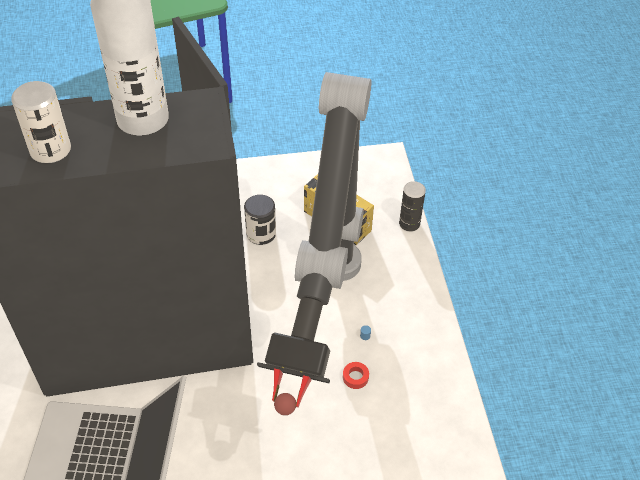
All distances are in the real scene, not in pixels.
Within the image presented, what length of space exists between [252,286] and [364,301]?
267 millimetres

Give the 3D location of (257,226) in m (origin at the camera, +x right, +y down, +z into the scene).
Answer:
(-0.149, -0.032, 2.071)

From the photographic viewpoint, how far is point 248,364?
1913 mm

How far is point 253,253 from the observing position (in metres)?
2.113

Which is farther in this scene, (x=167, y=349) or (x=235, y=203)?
(x=167, y=349)

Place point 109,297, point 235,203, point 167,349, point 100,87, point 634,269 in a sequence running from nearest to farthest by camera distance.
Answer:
point 235,203, point 109,297, point 167,349, point 634,269, point 100,87

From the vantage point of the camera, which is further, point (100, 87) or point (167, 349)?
point (100, 87)

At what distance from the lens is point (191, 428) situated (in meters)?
1.817

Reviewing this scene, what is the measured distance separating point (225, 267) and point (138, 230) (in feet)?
0.651

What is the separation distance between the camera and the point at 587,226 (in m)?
3.113

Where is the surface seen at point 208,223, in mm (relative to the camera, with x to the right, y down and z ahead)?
(-196, -29, 1525)

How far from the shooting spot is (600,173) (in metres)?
3.280

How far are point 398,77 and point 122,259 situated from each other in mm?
2278

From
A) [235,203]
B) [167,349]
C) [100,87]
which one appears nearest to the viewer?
[235,203]

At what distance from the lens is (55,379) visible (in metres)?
1.814

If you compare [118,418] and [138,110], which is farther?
[118,418]

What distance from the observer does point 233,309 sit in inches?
68.54

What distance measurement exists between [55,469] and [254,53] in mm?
2335

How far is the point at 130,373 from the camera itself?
6.071 ft

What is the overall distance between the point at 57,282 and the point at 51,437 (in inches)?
15.78

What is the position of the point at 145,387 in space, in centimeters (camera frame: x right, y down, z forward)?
(-37.7, 31.9, 187.7)

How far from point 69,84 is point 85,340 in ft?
6.839

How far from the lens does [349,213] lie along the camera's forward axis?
74.75 inches
